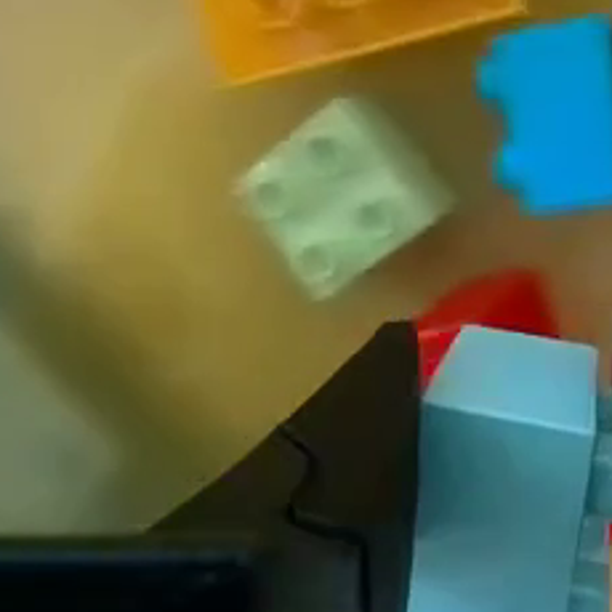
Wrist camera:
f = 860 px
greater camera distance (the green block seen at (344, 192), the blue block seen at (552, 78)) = green block
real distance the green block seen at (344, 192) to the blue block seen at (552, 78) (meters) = 0.050
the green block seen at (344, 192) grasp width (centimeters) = 3.5
